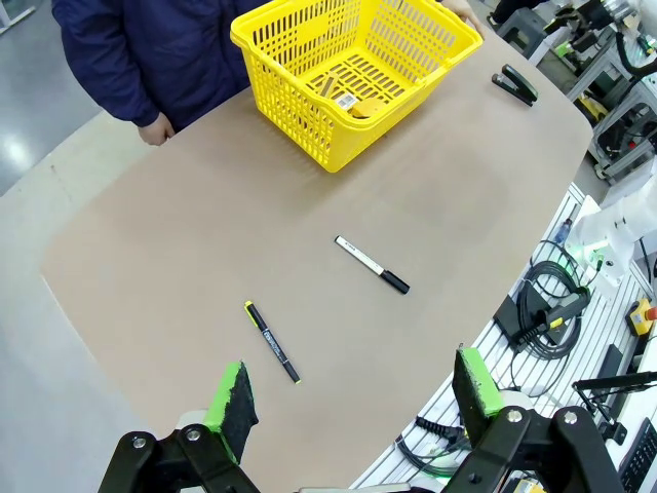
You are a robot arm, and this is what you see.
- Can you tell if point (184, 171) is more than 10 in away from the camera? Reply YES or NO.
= YES
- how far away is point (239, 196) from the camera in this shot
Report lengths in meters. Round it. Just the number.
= 0.57
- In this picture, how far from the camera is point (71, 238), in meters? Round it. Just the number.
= 0.50
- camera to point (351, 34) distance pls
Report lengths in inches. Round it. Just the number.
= 26
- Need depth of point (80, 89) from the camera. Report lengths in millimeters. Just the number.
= 1578
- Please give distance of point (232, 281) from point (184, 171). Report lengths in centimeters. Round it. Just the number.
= 20
